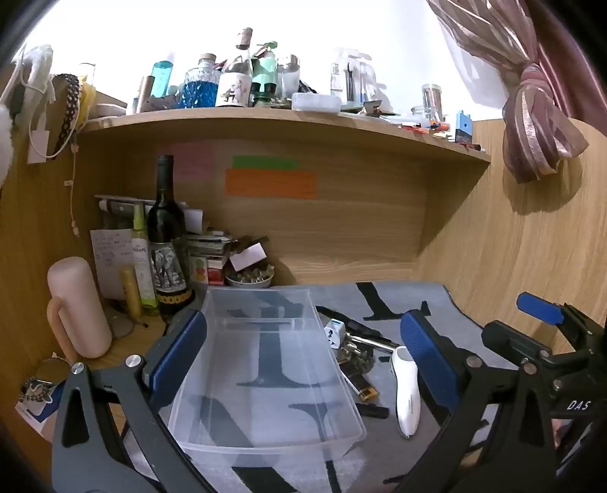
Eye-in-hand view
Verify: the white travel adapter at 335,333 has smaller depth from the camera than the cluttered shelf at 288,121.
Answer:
no
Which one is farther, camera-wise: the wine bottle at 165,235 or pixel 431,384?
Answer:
the wine bottle at 165,235
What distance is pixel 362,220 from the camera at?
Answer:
about 57.6 centimetres
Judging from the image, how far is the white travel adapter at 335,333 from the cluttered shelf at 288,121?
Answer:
about 31.7 centimetres
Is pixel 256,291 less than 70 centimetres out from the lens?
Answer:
yes
